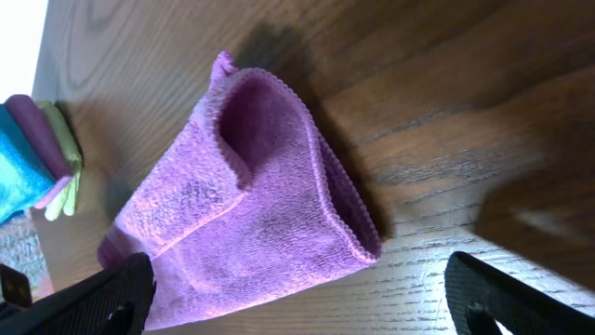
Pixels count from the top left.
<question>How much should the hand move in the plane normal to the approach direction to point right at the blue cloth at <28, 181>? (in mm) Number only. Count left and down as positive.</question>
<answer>(+317, +93)</answer>
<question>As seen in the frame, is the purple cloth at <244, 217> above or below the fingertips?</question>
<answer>Above</answer>
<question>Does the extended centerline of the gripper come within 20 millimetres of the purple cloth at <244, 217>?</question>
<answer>No</answer>
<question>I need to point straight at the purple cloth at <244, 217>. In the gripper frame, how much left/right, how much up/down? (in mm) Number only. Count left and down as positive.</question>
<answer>(+29, +27)</answer>
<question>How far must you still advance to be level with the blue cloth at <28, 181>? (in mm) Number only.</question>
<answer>240</answer>
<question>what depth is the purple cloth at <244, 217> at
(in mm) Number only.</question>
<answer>172</answer>
